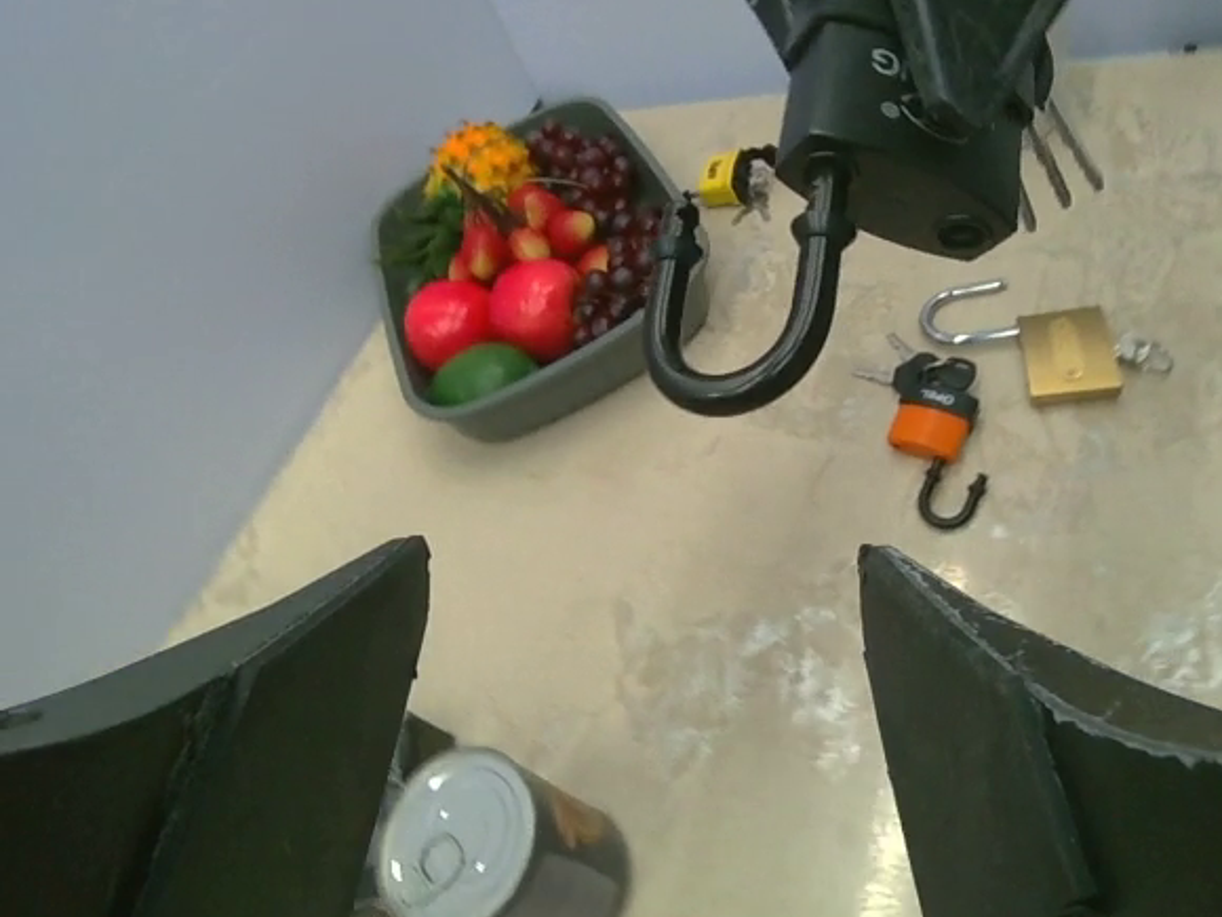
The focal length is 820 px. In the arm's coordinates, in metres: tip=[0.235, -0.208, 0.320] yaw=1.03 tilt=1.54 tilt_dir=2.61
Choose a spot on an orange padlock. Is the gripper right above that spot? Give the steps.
Orange padlock: at (928, 435)
Spot straight below the gripper: (922, 893)
Offset right in the image ≈ 0.052 m
Offset up in the image ≈ 0.233 m
Image right, in the arm's axes = (cos(yaw), sin(yaw)) = (cos(1.03), sin(1.03)) = (0.515, 0.857)
Image up, in the arm's axes = (-sin(yaw), cos(yaw)) = (-0.857, 0.515)
Move = offset right × image right + offset up × image up = 0.052 × (0.515, 0.857) + 0.233 × (-0.857, 0.515) = (-0.173, 0.165) m
Goal = tip + move = (0.235, -0.208) + (-0.173, 0.165) = (0.062, -0.043) m
Length of the move = √((-0.173)² + 0.165²) = 0.239 m
Lined up (within 0.02 m)? 0.239 ≥ 0.02, so no
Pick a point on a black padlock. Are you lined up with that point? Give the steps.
Black padlock: at (896, 121)
Spot straight below the gripper: (922, 893)
Offset right in the image ≈ 0.063 m, after correcting for the viewing angle (in raw pixels, the point is left of the landing spot)
Offset up in the image ≈ 0.075 m
Image right, in the arm's axes = (cos(yaw), sin(yaw)) = (cos(1.03), sin(1.03)) = (0.515, 0.857)
Image up, in the arm's axes = (-sin(yaw), cos(yaw)) = (-0.857, 0.515)
Move = offset right × image right + offset up × image up = 0.063 × (0.515, 0.857) + 0.075 × (-0.857, 0.515) = (-0.032, 0.093) m
Goal = tip + move = (0.235, -0.208) + (-0.032, 0.093) = (0.203, -0.115) m
Length of the move = √((-0.032)² + 0.093²) = 0.098 m
Lined up (within 0.02 m)? 0.098 ≥ 0.02, so no
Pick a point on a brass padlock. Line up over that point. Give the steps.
Brass padlock: at (1065, 346)
Spot straight below the gripper: (922, 893)
Offset right in the image ≈ 0.143 m
Offset up in the image ≈ 0.279 m
Image right, in the arm's axes = (cos(yaw), sin(yaw)) = (cos(1.03), sin(1.03)) = (0.515, 0.857)
Image up, in the arm's axes = (-sin(yaw), cos(yaw)) = (-0.857, 0.515)
Move = offset right × image right + offset up × image up = 0.143 × (0.515, 0.857) + 0.279 × (-0.857, 0.515) = (-0.165, 0.266) m
Goal = tip + move = (0.235, -0.208) + (-0.165, 0.266) = (0.070, 0.058) m
Length of the move = √((-0.165)² + 0.266²) = 0.313 m
Already lined up (within 0.02 m)? 0.313 ≥ 0.02, so no
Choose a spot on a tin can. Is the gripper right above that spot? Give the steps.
Tin can: at (475, 850)
Spot straight below the gripper: (922, 893)
Offset right in the image ≈ -0.163 m
Offset up in the image ≈ 0.009 m
Image right, in the arm's axes = (cos(yaw), sin(yaw)) = (cos(1.03), sin(1.03)) = (0.515, 0.857)
Image up, in the arm's axes = (-sin(yaw), cos(yaw)) = (-0.857, 0.515)
Move = offset right × image right + offset up × image up = -0.163 × (0.515, 0.857) + 0.009 × (-0.857, 0.515) = (-0.092, -0.135) m
Goal = tip + move = (0.235, -0.208) + (-0.092, -0.135) = (0.143, -0.343) m
Length of the move = √((-0.092)² + (-0.135)²) = 0.163 m
Lined up (within 0.02 m)? 0.163 ≥ 0.02, so no
